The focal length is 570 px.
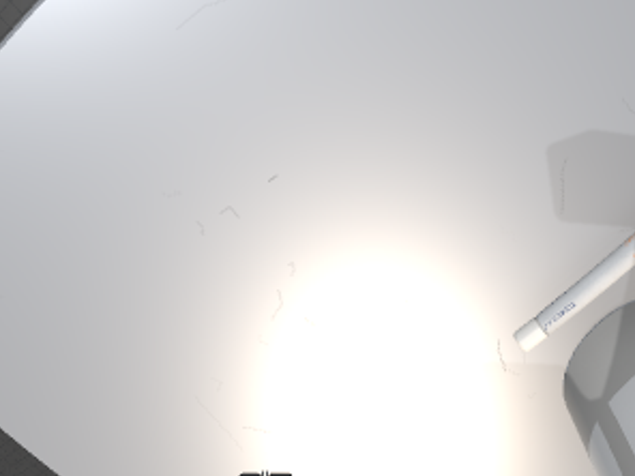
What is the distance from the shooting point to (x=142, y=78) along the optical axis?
0.15 meters

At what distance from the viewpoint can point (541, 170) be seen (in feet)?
0.55

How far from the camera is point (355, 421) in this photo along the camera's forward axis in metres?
0.21

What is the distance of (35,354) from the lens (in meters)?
0.20

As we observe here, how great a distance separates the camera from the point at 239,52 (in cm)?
15.2

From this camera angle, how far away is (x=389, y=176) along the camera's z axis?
16.9 cm

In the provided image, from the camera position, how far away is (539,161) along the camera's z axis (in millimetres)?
166

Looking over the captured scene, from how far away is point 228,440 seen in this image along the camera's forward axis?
21.6cm
